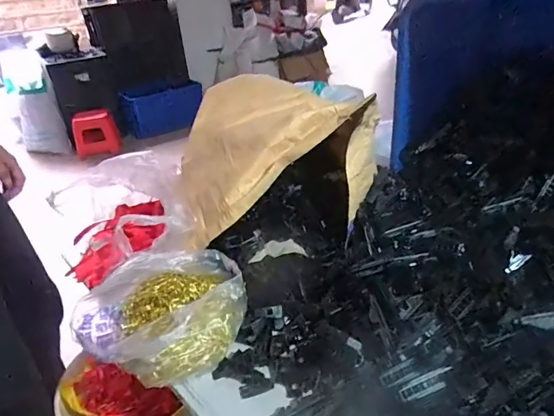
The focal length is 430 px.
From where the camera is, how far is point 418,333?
550 mm

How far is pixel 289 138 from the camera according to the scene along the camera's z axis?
69.3cm

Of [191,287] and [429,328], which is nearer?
[429,328]

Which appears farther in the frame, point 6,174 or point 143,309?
point 6,174

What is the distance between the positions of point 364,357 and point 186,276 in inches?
11.21

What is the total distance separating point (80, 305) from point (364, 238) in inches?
17.40

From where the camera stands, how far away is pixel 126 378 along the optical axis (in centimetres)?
79.8

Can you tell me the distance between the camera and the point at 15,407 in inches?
28.73

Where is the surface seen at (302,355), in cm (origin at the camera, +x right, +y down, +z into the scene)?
(3.5, 20.3, 59.1)

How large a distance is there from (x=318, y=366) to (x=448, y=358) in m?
0.162

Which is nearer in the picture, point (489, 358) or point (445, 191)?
point (489, 358)

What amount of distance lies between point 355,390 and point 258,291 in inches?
8.93

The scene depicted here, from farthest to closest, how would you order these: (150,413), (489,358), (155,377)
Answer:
(150,413) > (155,377) > (489,358)

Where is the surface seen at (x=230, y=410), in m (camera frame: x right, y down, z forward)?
(-0.058, 0.252, 0.534)

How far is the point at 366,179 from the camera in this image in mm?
730

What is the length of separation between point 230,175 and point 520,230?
0.440 meters

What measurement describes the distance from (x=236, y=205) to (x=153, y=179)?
0.688 ft

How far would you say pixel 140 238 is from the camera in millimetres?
871

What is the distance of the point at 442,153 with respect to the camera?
77.6cm

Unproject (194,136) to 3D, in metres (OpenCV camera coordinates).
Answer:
(-0.166, -0.144, 0.868)

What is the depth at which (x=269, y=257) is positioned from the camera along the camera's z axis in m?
0.741

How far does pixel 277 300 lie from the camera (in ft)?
2.225

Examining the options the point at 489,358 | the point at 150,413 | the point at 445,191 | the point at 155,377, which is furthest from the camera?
the point at 150,413
